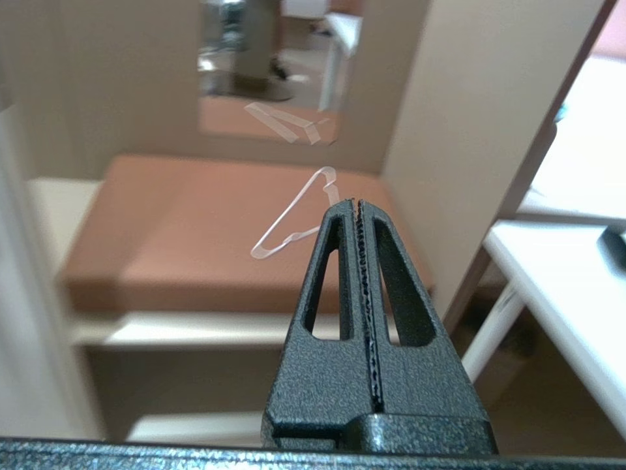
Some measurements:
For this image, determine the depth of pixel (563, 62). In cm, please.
Depth: 56.0 centimetres.

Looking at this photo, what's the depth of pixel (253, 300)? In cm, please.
Around 80.1 centimetres.

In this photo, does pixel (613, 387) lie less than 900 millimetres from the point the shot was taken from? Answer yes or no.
yes

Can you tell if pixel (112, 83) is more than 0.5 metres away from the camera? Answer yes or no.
yes

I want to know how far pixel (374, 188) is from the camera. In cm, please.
112.6 centimetres from the camera.

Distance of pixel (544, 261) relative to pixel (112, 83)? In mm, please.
Around 929 millimetres, point to point.

